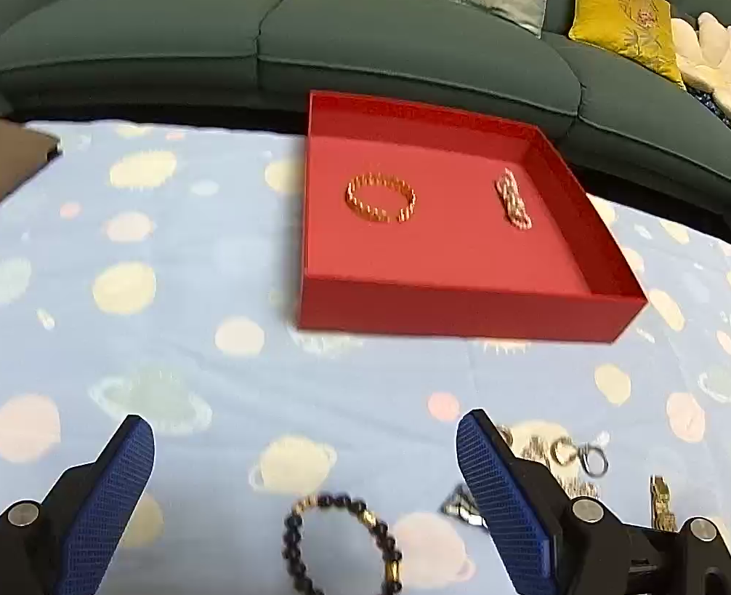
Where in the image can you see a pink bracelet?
[514,198]

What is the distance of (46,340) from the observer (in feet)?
0.74

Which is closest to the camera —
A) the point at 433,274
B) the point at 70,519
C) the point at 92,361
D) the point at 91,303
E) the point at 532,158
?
the point at 70,519

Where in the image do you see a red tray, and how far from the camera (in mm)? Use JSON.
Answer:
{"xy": [450, 308], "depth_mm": 259}

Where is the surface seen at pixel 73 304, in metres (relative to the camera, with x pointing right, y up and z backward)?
(-0.189, -0.004, -0.249)

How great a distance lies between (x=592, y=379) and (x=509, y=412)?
0.08m

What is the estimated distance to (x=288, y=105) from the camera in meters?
0.91

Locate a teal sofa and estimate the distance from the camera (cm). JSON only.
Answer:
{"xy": [377, 31], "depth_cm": 80.2}

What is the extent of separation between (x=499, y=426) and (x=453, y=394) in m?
0.03

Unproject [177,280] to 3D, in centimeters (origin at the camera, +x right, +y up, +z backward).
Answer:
(-12.3, 1.2, -27.8)

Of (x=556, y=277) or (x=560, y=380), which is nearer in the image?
(x=560, y=380)

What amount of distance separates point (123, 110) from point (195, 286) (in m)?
0.94

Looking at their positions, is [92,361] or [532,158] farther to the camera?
[532,158]

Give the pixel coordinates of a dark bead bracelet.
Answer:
(342, 564)

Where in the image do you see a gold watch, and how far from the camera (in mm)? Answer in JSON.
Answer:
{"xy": [661, 500], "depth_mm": 226}

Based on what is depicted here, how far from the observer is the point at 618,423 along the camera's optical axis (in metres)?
0.26

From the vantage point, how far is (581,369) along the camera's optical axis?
28.9cm

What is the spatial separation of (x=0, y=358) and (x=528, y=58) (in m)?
1.04

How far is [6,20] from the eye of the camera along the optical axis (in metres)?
0.69

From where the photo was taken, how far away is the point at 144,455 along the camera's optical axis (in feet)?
0.33

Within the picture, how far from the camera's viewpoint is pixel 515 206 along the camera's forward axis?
1.266 feet

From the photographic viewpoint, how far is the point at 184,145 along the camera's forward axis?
38.4 centimetres

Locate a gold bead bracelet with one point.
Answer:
[381,198]
